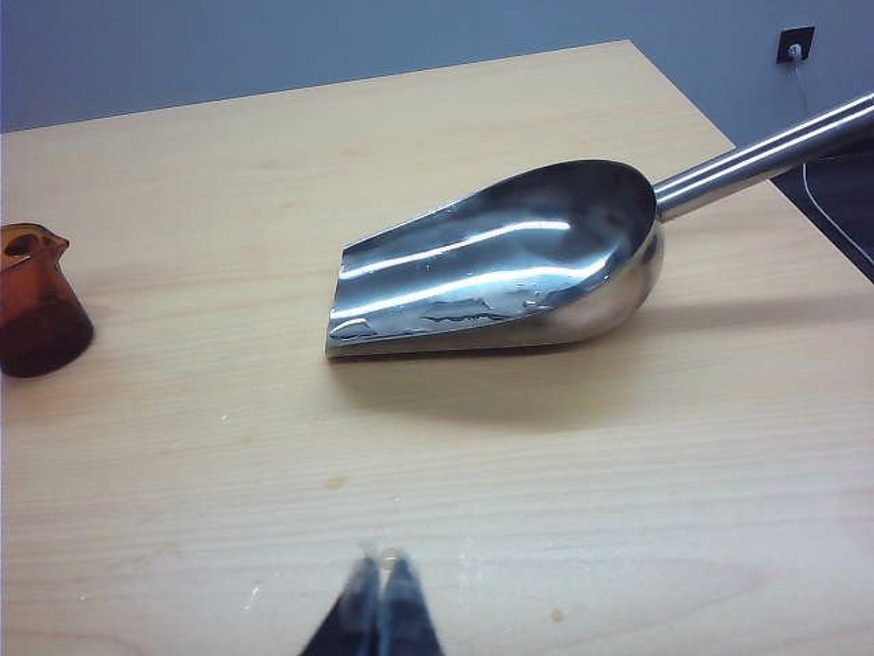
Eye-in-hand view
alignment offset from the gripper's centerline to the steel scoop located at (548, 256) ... Right: 5.6cm; down: 5.2cm.
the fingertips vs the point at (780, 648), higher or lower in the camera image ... Higher.
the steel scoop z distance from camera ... 31.3cm.
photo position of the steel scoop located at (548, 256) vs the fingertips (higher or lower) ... Higher.
